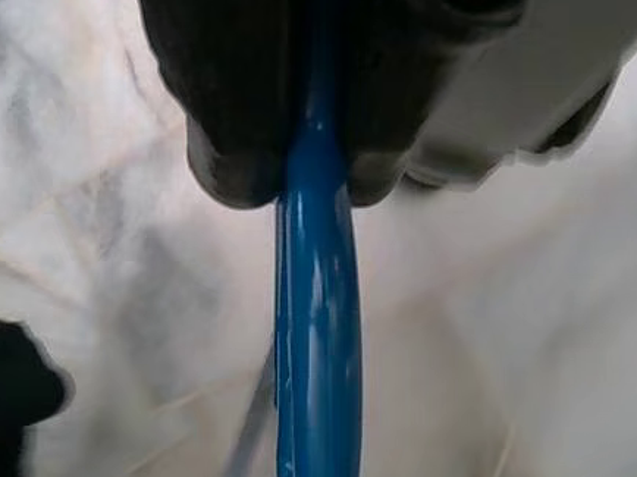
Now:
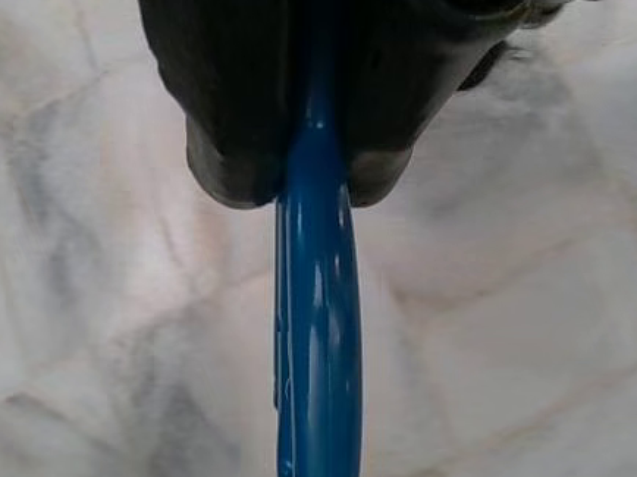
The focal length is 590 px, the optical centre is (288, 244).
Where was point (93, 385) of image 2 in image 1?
[57, 237]
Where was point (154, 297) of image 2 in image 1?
[120, 134]
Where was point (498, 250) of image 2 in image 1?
hidden
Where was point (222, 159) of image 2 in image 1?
on the gripper
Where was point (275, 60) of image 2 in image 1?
on the gripper
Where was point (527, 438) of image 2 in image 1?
[525, 253]
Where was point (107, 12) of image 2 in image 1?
out of view
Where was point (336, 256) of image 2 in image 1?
on the gripper
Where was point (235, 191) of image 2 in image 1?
on the gripper
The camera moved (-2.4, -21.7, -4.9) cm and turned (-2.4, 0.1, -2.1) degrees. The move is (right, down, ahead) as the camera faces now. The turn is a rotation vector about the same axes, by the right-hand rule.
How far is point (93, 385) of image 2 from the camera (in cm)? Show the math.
Same point in image 1: (57, 237)
Lens distortion: small
Without the rotation = (57, 237) rotated by (2.4, -0.1, 2.1) degrees = (56, 204)
Parallax in y = 204 − 385 = -181 px
Pixels from centre = 204 − 244 = -40 px
Depth = (focal length × move down − pixels from centre × move ahead) ÷ parallax = (590 × (-21.7) − (-40) × (-4.9)) ÷ (-181) = (-12803 − 196) ÷ (-181) = -12999 ÷ (-181) = 71.8 cm
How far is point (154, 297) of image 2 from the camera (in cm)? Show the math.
Same point in image 1: (120, 134)
Lens distortion: small
Without the rotation = (120, 134) rotated by (2.4, -0.1, 2.1) degrees = (122, 102)
Parallax in y = 102 − 297 = -195 px
Pixels from centre = 102 − 244 = -142 px
Depth = (focal length × move down − pixels from centre × move ahead) ÷ parallax = (590 × (-21.7) − (-142) × (-4.9)) ÷ (-195) = (-12803 − 695.8) ÷ (-195) = -13498.8 ÷ (-195) = 69.2 cm
